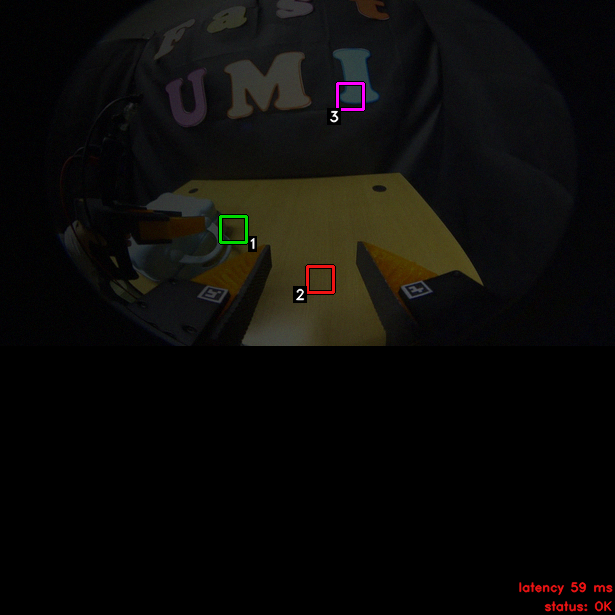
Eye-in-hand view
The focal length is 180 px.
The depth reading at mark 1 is 49.2 centimeters.
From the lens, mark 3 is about 69.3 centimeters away.
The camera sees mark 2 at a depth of 31.2 centimeters.
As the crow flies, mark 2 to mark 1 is 31.6 centimeters.
